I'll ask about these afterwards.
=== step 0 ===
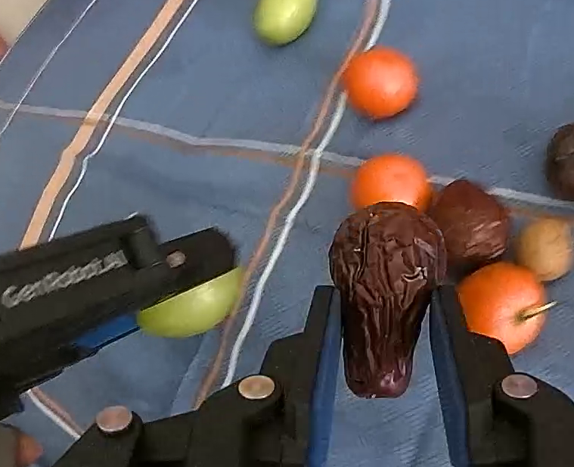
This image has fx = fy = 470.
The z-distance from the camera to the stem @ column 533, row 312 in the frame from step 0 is 14.8 cm.
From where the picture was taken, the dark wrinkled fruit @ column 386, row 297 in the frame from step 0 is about 11.7 cm away.
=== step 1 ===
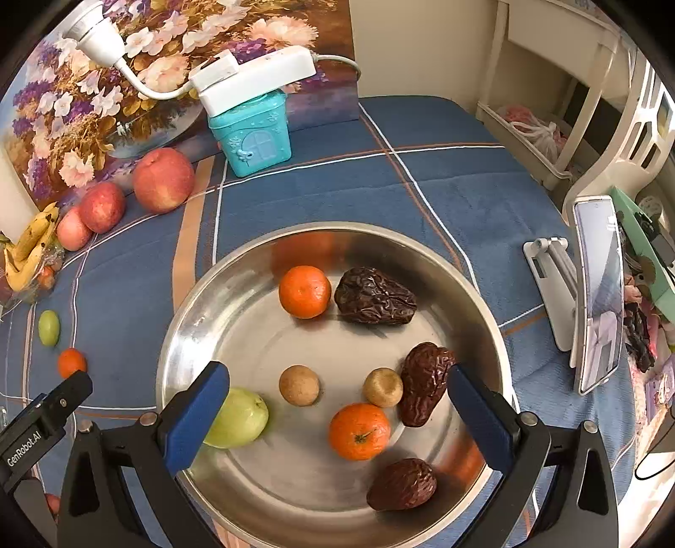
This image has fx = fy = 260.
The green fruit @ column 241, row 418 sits 12.9 cm from the camera.
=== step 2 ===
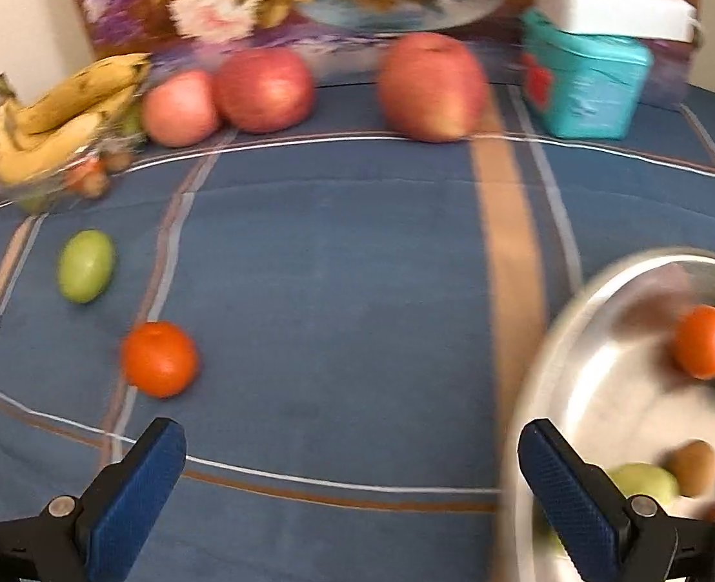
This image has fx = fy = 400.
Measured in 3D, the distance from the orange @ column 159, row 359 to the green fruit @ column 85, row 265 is 10.7 cm.
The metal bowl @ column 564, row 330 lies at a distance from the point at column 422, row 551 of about 10.5 cm.
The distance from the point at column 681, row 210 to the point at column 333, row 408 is 25.7 cm.
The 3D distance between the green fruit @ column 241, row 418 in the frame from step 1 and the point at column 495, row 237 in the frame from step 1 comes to 25.1 cm.
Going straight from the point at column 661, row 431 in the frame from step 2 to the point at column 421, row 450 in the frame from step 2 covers 12.0 cm.
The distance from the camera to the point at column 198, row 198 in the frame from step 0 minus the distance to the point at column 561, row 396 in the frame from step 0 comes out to 20.7 cm.
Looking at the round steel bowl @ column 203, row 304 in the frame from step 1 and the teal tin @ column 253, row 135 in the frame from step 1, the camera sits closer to the round steel bowl.
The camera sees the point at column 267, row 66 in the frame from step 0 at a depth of 30.0 cm.
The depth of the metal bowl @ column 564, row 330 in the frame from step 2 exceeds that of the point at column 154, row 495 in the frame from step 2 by 6.4 cm.
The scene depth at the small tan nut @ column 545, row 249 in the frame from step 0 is 15.9 cm.
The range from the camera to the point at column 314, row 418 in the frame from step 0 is 7.8 cm.
